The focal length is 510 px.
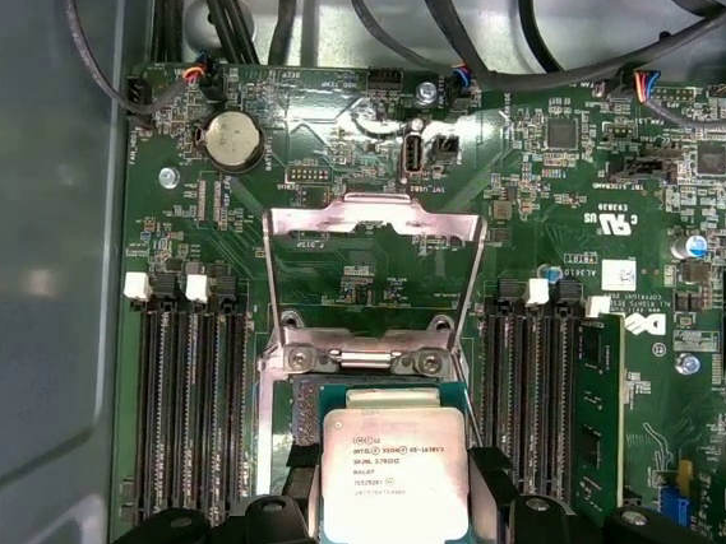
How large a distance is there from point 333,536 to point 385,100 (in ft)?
0.485

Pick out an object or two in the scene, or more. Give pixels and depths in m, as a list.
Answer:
- cpu cover (378,221): 0.187 m

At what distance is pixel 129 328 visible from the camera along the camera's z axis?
0.595 feet

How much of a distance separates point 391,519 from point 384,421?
0.088 feet

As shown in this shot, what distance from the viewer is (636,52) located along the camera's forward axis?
17.9cm

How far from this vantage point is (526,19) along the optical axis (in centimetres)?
19.4

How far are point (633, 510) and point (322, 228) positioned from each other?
0.414 feet

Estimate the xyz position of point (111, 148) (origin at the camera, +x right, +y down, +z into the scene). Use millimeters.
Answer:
(-90, -44, 180)

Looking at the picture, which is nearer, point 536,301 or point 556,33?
point 536,301

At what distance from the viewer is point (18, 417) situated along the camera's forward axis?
0.135 meters

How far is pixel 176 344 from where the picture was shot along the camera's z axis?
0.181 meters

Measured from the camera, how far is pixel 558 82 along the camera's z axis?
182mm

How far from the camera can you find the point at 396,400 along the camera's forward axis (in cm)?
14.8

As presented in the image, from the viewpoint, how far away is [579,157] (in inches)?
7.45

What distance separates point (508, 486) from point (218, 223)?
0.130m

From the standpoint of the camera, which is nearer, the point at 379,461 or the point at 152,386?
the point at 379,461

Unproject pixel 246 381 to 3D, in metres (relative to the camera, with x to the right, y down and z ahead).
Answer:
(-0.042, 0.040, 0.182)
